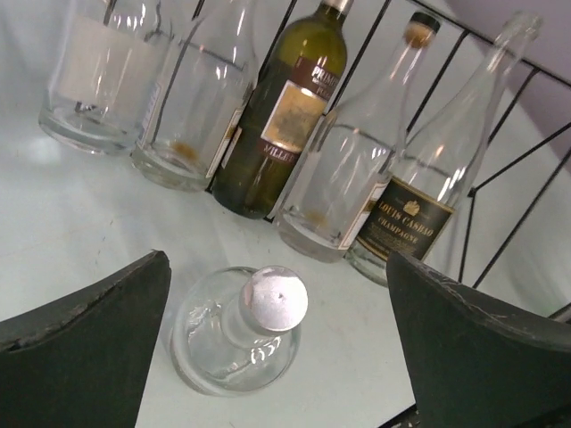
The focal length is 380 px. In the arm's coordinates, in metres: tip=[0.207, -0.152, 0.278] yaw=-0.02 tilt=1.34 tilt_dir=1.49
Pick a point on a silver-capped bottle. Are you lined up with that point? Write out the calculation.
Silver-capped bottle: at (234, 347)
Going straight down, the gripper lands at: (250, 288)
Error right in the picture ≈ 0.009 m (as if seen from straight overhead; perspective puts the point's pixel left of the landing spot)
Error up in the picture ≈ -0.017 m
Picture right, in the arm's axes = (cos(yaw), sin(yaw)) = (cos(-0.02), sin(-0.02)) = (1.000, -0.020)
Picture up, in the arm's axes = (-sin(yaw), cos(yaw)) = (0.020, 1.000)
Move = error right × picture right + error up × picture up = 0.009 × (1.000, -0.020) + (-0.017) × (0.020, 1.000) = (0.009, -0.017) m
Goal = tip + move = (0.207, -0.152) + (0.009, -0.017) = (0.216, -0.169) m
Distance to move = √(0.009² + (-0.017)²) = 0.019 m
Lined up (within 0.02 m)? 0.019 < 0.02, so yes
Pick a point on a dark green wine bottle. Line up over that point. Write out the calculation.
Dark green wine bottle: at (300, 79)
Going straight down, the gripper lands at: (250, 288)
Error right in the picture ≈ 0.057 m
Error up in the picture ≈ 0.221 m
Picture right, in the arm's axes = (cos(yaw), sin(yaw)) = (cos(-0.02), sin(-0.02)) = (1.000, -0.020)
Picture up, in the arm's axes = (-sin(yaw), cos(yaw)) = (0.020, 1.000)
Move = error right × picture right + error up × picture up = 0.057 × (1.000, -0.020) + 0.221 × (0.020, 1.000) = (0.061, 0.220) m
Goal = tip + move = (0.207, -0.152) + (0.061, 0.220) = (0.268, 0.068) m
Distance to move = √(0.061² + 0.220²) = 0.228 m
Lined up before moving (within 0.02 m)? 0.228 ≥ 0.02, so no
